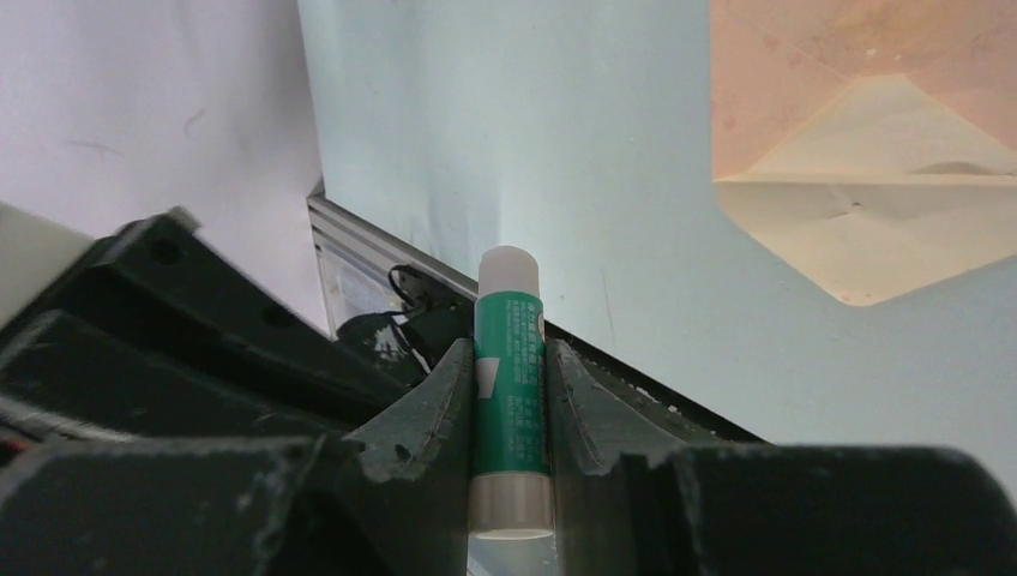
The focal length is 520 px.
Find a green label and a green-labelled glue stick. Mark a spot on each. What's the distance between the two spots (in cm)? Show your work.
Green label: pixel (510, 435), depth ≈ 12.1 cm
Green-labelled glue stick: pixel (510, 485), depth ≈ 11.6 cm
Gap across the image ≈ 1.0 cm
Depth gap = 12.1 - 11.6 = 0.5 cm
Total distance = sqrt(gap across the image^2 + depth gap^2) = sqrt(1.0^2 + 0.5^2) = 1.1 cm
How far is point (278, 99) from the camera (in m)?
0.611
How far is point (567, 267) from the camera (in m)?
0.417
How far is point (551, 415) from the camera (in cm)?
12.5
